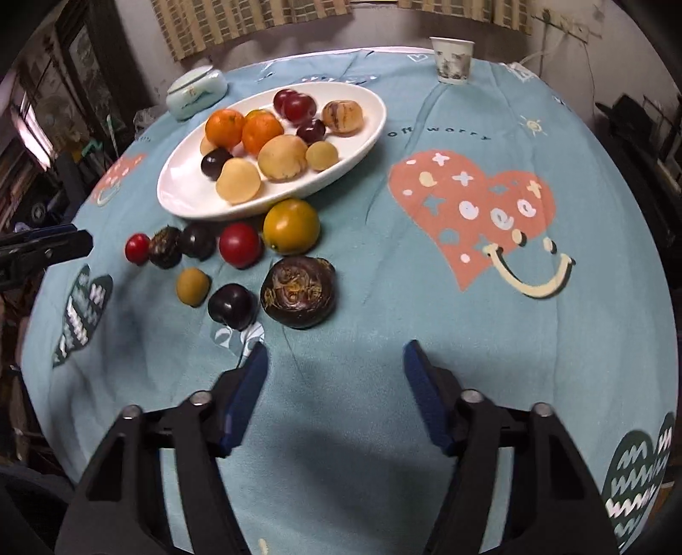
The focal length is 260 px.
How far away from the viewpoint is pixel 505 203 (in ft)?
0.579

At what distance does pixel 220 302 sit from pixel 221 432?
0.104 m

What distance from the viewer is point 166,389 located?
14.6 cm

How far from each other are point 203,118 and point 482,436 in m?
0.534

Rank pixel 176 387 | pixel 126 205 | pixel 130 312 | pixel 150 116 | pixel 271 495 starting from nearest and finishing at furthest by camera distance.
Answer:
pixel 271 495
pixel 176 387
pixel 130 312
pixel 126 205
pixel 150 116

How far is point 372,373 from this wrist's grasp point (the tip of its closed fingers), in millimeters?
26

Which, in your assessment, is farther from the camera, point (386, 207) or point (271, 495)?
point (386, 207)

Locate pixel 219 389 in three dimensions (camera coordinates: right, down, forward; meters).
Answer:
(-0.042, 0.039, 0.080)

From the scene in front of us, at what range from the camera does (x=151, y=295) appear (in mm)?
189

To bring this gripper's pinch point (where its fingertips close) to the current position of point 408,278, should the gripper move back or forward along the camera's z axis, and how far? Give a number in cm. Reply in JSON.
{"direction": "forward", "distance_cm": 3.4}

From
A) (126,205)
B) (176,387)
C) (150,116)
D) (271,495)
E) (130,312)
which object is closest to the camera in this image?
(271,495)

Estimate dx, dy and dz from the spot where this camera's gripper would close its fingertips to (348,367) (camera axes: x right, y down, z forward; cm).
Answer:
(0.5, 1.3, 1.3)

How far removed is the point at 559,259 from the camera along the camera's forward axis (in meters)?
0.146

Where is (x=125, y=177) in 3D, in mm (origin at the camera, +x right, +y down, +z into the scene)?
(-372, -178, 321)

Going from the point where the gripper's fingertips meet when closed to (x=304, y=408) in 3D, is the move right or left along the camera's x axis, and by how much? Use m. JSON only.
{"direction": "left", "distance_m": 0.020}

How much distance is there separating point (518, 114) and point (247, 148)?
0.343 metres

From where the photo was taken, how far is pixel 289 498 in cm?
10.7

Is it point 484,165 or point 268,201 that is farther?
point 484,165

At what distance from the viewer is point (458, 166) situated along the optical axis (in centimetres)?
20.0

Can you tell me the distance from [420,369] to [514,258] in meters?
0.121

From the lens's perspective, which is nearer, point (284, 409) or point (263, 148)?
point (284, 409)

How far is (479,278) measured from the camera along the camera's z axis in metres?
0.154

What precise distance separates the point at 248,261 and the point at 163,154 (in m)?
0.325

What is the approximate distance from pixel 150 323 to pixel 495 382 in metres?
0.253

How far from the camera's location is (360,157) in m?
0.187

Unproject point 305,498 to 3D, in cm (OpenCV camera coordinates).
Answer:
(-1.8, 12.1, 10.6)

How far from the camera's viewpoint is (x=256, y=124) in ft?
0.698
